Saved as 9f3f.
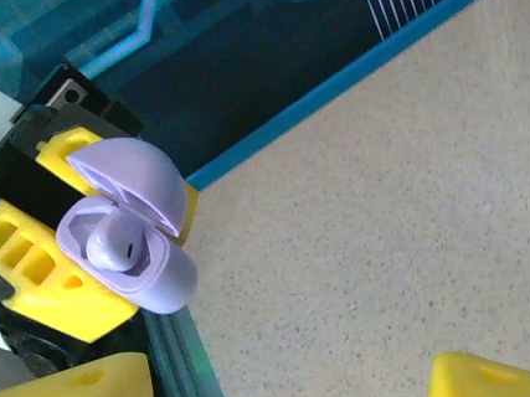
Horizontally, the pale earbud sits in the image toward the left.
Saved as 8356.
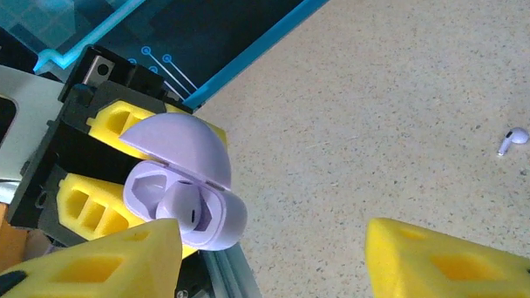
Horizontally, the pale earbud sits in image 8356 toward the right.
